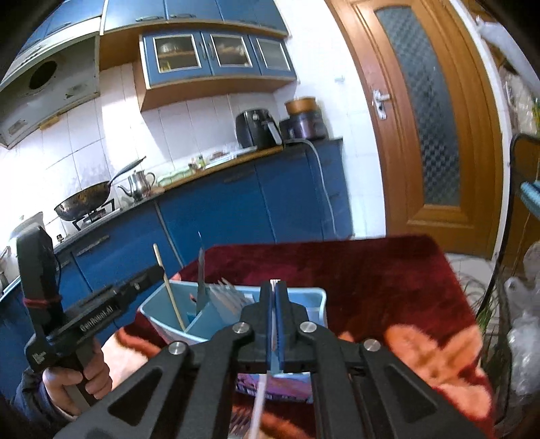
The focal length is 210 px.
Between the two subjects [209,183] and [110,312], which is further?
[209,183]

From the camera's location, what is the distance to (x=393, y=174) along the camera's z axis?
3.495ft

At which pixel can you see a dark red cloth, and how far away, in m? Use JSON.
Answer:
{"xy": [371, 276], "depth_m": 0.290}

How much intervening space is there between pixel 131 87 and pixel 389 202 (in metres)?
1.816

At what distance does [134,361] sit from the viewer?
22.6 centimetres

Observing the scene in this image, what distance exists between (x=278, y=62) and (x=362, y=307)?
1600 mm

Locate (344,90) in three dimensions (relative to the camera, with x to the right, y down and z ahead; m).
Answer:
(0.494, -0.966, 1.081)

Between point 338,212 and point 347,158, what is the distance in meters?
0.399

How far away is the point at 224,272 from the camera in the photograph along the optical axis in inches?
16.68

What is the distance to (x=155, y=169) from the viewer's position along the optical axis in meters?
1.049

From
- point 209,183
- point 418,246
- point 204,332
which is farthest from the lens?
point 209,183

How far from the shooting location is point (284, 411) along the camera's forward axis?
0.146 metres

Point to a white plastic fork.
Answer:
(259, 402)

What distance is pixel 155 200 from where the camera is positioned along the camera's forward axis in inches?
25.86

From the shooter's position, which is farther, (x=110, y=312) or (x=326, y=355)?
(x=110, y=312)

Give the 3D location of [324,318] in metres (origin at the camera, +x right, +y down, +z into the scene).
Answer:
(0.039, 0.061, 0.139)

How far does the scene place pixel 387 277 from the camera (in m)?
0.277

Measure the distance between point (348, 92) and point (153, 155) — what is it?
130.6cm

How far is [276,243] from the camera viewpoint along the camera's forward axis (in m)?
0.485
